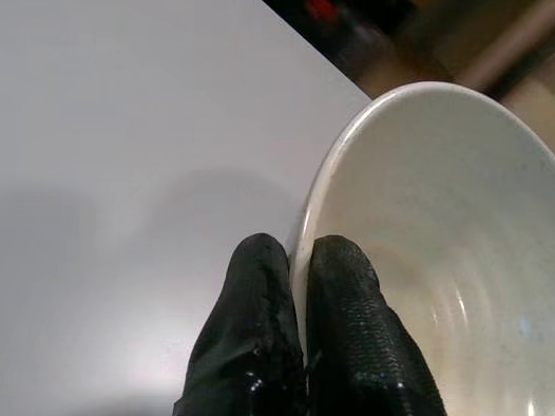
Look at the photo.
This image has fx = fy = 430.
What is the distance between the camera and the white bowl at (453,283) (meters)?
0.175

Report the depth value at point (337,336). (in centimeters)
6.5

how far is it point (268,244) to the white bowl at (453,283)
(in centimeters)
12.1

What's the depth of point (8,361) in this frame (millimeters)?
150

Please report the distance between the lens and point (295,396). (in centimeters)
6.4

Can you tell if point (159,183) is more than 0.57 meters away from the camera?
No.

